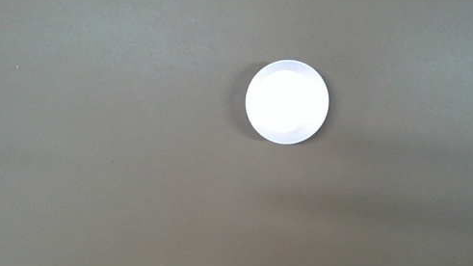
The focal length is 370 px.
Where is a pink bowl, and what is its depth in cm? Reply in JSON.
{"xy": [288, 102], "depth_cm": 56.5}
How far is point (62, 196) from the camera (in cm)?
63.0
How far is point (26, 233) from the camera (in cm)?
64.8
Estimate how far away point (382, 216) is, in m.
0.61
